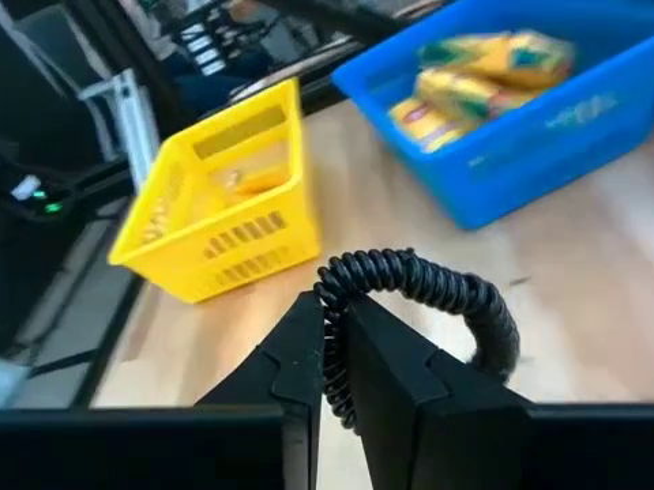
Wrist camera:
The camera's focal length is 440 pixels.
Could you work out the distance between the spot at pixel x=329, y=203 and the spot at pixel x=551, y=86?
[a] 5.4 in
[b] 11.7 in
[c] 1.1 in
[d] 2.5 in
[a] 5.4 in
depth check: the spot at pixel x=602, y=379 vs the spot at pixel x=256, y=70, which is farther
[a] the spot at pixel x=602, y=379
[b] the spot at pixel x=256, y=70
[b] the spot at pixel x=256, y=70
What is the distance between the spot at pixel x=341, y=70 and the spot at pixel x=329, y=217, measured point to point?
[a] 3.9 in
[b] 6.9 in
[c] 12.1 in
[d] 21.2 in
[a] 3.9 in
